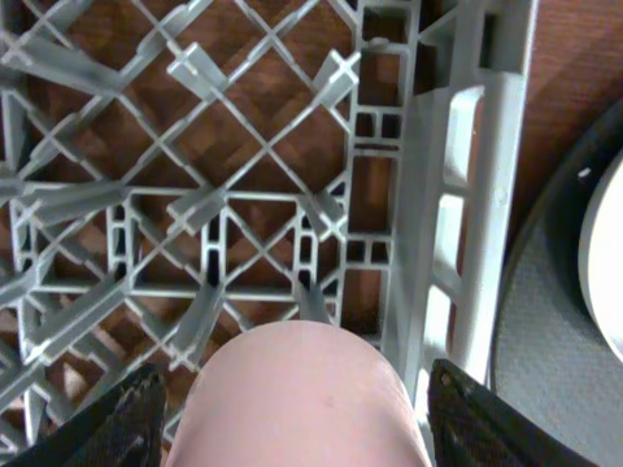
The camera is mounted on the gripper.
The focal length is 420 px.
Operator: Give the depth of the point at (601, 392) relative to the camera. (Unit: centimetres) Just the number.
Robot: 27.2
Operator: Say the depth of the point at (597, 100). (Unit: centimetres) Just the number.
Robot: 24.0
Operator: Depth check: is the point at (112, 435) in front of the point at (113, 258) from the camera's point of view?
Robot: yes
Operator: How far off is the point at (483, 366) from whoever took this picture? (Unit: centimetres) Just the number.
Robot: 15.4
